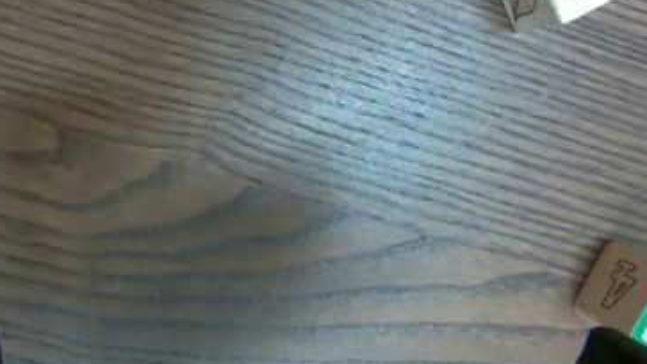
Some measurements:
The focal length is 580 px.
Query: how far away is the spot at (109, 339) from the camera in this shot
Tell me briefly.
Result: 199 millimetres, roughly.
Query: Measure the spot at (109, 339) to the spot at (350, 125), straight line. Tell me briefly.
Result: Just about 113 millimetres.
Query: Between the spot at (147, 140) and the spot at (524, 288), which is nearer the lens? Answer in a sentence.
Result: It looks like the spot at (147, 140) is nearer.
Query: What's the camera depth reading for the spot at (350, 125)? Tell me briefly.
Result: 204 millimetres.
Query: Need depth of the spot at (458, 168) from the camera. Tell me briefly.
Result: Looks like 212 millimetres.
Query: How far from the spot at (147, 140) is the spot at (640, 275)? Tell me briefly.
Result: Around 172 millimetres.
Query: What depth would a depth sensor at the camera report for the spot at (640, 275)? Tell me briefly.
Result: Depth: 205 millimetres.
